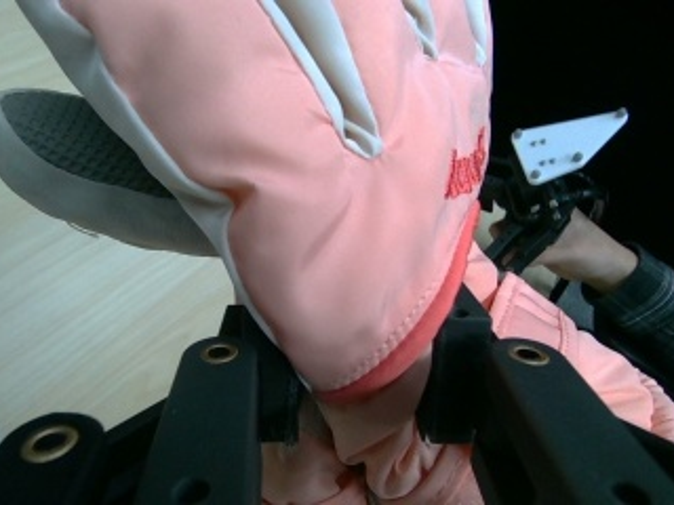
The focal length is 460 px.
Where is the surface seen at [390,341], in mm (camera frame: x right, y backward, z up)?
(9, -77, -15)

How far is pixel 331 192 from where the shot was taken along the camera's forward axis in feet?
0.237

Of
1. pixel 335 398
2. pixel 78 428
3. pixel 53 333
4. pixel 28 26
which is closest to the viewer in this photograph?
pixel 78 428

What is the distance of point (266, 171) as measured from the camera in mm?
68

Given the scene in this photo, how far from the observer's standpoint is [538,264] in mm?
432

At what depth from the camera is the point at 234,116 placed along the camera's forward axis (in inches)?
2.60

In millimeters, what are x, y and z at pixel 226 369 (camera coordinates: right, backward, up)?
(-17, -68, -18)

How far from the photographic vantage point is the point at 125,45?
6.4cm

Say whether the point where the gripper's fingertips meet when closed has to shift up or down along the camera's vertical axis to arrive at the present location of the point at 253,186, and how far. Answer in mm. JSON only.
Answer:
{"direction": "up", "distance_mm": 17}

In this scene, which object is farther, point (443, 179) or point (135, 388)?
point (135, 388)

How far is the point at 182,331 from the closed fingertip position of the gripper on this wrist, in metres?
0.244

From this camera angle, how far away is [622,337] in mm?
476

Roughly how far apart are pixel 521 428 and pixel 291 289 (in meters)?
0.037

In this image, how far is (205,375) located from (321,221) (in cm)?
2.9

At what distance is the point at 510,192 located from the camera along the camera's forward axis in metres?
0.412

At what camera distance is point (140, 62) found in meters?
0.064

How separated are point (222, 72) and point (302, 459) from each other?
0.245 feet

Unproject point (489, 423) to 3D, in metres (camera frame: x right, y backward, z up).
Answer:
(0.025, -0.077, -0.028)

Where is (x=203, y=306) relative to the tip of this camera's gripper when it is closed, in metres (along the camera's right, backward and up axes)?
(-0.103, -0.227, -0.033)

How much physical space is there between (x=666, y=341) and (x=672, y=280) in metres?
0.061

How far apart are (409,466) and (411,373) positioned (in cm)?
2.3

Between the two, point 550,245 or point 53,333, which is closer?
point 53,333

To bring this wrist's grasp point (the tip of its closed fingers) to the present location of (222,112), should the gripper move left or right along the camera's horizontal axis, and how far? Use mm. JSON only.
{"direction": "left", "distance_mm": 18}

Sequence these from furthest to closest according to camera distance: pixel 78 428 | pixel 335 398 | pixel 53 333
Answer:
1. pixel 53 333
2. pixel 335 398
3. pixel 78 428

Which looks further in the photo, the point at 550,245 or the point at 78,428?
the point at 550,245

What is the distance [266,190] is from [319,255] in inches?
0.52

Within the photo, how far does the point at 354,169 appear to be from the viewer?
7.5cm
